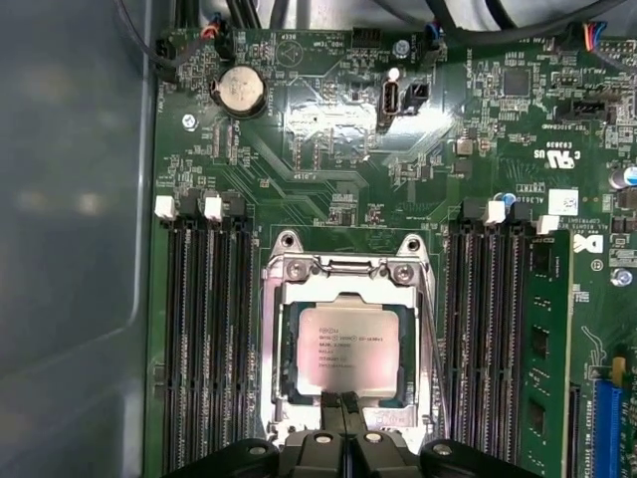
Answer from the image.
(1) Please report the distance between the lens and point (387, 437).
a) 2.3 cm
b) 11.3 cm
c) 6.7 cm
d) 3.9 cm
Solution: b) 11.3 cm
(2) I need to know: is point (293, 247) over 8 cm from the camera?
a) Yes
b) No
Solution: a) Yes
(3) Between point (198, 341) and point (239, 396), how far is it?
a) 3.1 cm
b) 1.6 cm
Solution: a) 3.1 cm
